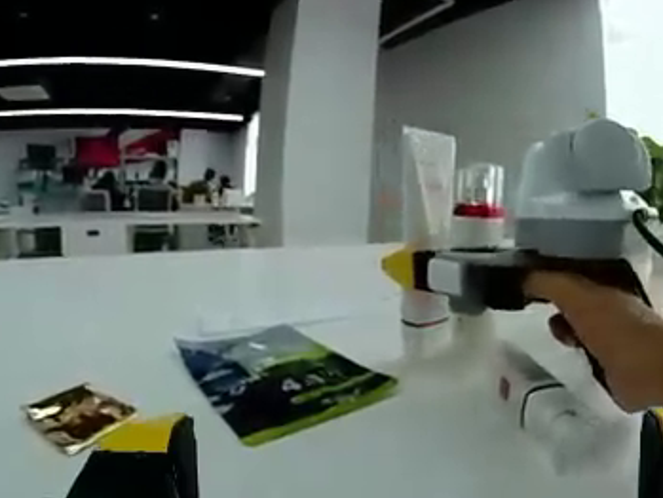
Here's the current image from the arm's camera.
Input: Please estimate how far the dark green sachet at (285, 383) lies from pixel (303, 173). Answer in a sentence.
Output: That's roughly 2.4m.
Input: hey which is further back, pixel (236, 219) or the dark green sachet at (285, 383)
Answer in a sentence.
Output: I think pixel (236, 219).
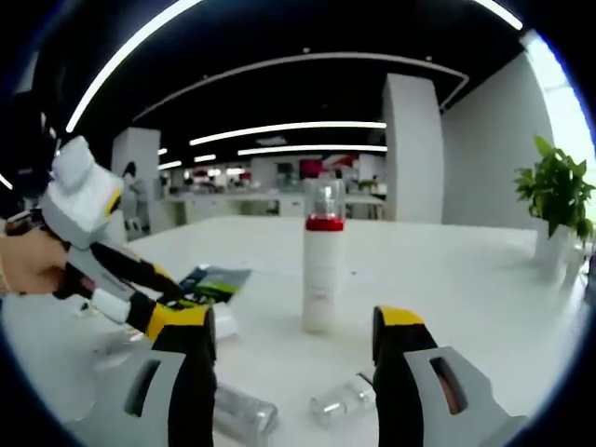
Input: Please estimate how far pixel (451, 318) lies from pixel (191, 324). Answer in a sentence.
Output: That's roughly 0.3m.
Input: hey which is further back, pixel (142, 160) or pixel (451, 318)
Answer in a sentence.
Output: I think pixel (142, 160).
